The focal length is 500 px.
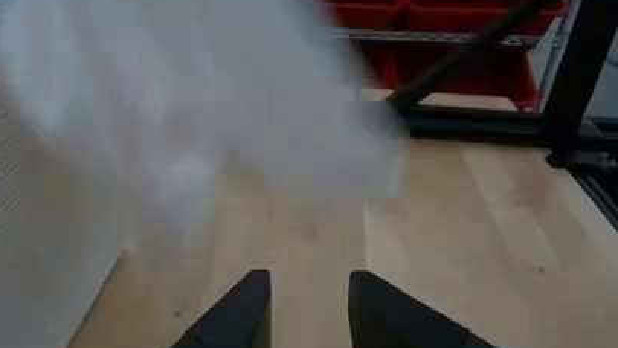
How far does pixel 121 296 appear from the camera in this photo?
0.37 m

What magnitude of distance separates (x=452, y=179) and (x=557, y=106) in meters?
0.19

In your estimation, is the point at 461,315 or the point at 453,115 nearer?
the point at 461,315

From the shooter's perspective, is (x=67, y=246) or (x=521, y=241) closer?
(x=67, y=246)

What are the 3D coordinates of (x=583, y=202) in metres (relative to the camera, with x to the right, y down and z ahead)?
(0.290, 0.031, 0.546)

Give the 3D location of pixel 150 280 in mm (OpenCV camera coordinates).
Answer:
(-129, 86, 387)

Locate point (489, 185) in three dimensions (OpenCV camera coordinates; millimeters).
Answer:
(199, 14, 567)

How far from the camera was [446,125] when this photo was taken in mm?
666

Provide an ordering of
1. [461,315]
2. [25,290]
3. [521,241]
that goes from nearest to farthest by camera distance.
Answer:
1. [25,290]
2. [461,315]
3. [521,241]

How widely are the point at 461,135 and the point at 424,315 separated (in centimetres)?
61.3

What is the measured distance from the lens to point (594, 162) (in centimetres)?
63.5

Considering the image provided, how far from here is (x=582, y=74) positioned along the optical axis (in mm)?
622

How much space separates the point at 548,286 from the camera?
420mm

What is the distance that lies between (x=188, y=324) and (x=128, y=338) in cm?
4.3

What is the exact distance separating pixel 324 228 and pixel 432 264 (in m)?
0.10

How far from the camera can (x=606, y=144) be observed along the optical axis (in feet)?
2.15

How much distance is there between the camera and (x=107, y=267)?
1.173 ft

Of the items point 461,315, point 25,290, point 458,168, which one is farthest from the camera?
point 458,168

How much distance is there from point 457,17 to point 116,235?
1.88 meters

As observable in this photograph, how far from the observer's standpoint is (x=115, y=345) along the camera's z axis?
0.33 meters

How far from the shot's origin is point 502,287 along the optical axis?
1.356 feet

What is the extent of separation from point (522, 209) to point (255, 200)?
27.5cm

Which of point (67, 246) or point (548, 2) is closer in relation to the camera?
point (67, 246)
